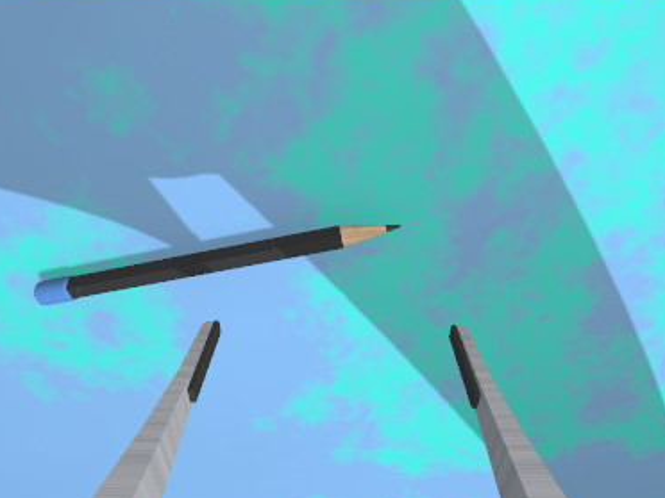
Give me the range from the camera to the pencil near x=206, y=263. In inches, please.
approximately 5.0 inches
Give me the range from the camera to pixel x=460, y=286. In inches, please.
approximately 5.6 inches
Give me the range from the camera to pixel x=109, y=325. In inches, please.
approximately 5.9 inches
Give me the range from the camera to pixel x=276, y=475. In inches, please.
approximately 7.8 inches
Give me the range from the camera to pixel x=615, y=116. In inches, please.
approximately 4.4 inches
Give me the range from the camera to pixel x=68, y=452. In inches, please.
approximately 7.3 inches
